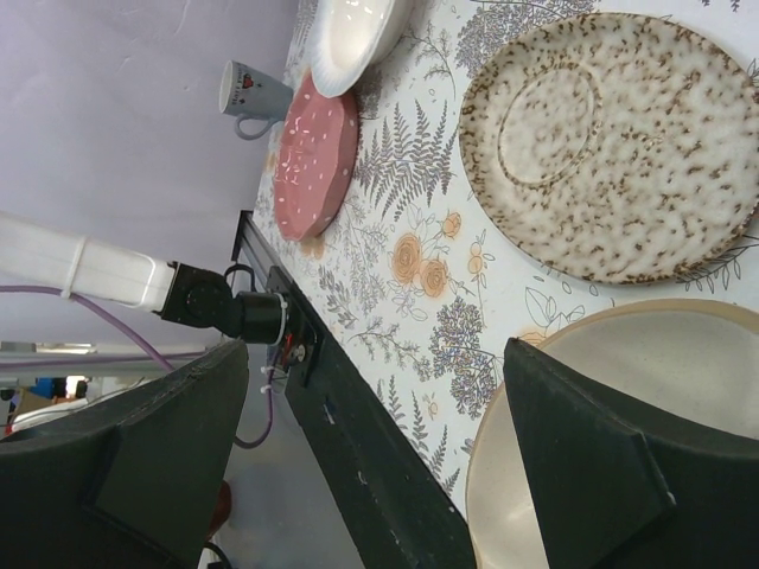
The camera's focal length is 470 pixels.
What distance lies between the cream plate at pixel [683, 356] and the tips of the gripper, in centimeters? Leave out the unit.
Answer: 10.9
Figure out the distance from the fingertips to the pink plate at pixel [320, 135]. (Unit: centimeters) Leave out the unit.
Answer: 42.8
